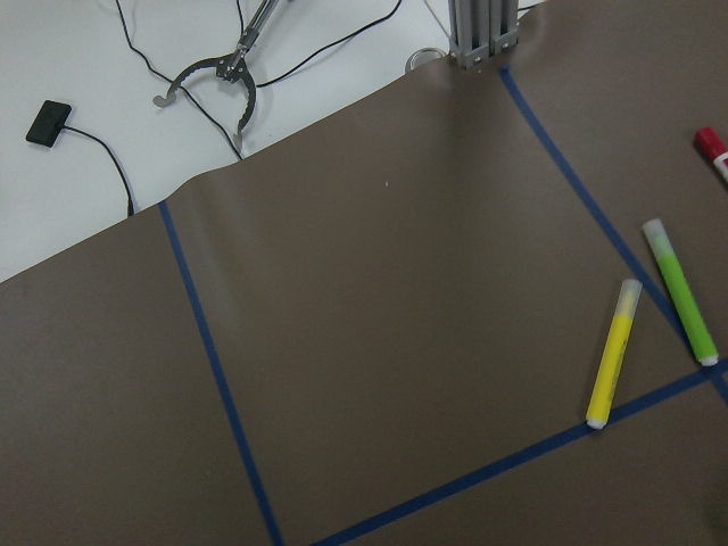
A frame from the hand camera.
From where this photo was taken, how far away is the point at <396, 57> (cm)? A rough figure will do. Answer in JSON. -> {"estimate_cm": 70}
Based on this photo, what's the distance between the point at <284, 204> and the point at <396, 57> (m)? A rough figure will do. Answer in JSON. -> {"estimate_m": 0.28}
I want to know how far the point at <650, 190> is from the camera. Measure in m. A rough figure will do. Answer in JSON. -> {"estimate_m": 0.48}
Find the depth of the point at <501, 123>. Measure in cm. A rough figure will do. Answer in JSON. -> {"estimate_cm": 53}
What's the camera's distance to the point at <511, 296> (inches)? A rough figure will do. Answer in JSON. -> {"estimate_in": 19}
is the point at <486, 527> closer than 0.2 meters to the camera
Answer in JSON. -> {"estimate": false}
